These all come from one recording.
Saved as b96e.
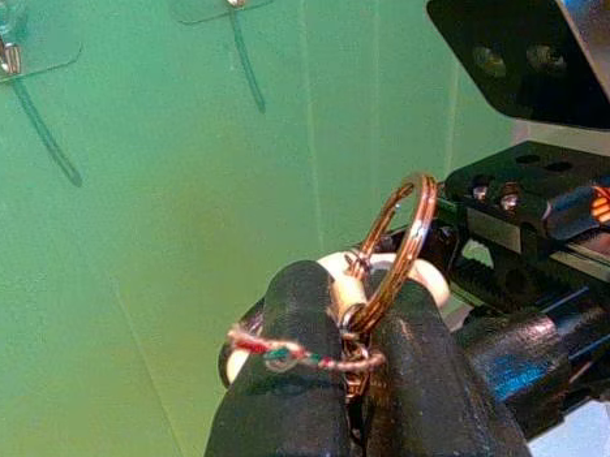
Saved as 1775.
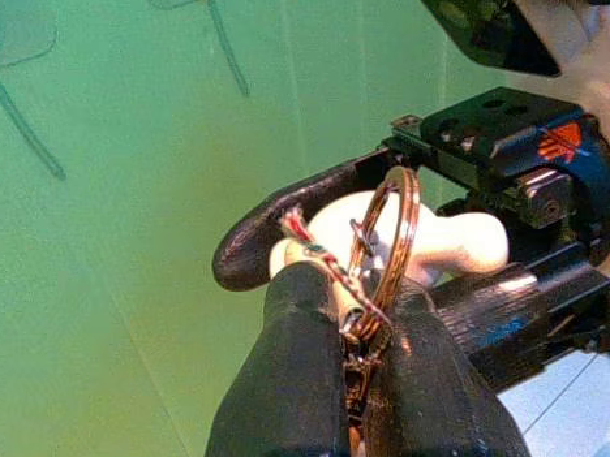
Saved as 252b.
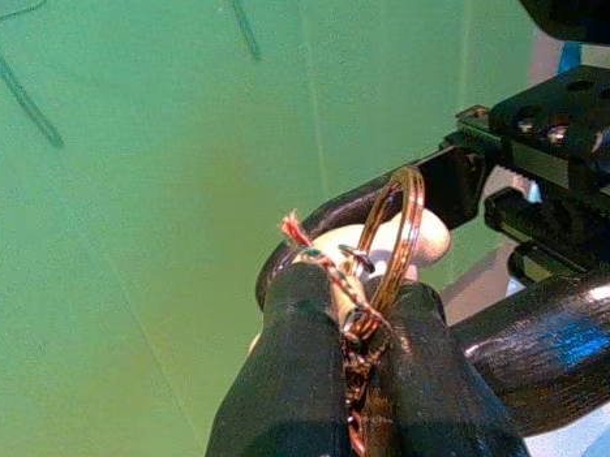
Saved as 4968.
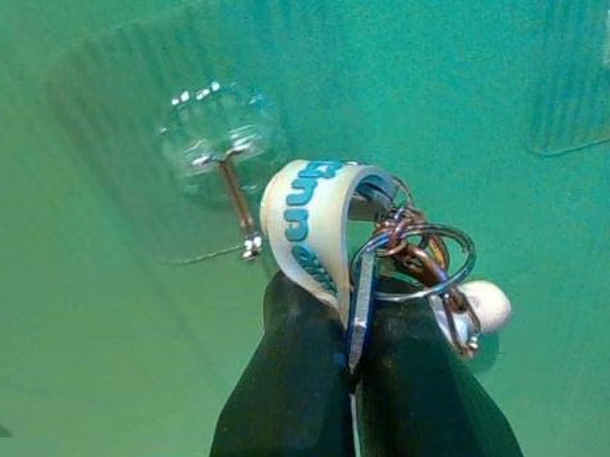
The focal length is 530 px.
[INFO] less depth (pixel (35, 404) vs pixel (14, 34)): pixel (14, 34)
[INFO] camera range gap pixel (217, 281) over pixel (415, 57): 4 centimeters
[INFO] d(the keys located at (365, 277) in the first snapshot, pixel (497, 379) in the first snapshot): 3 centimeters
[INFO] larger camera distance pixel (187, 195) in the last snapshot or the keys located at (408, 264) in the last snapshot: pixel (187, 195) in the last snapshot
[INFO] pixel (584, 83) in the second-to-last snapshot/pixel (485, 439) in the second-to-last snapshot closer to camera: pixel (485, 439) in the second-to-last snapshot
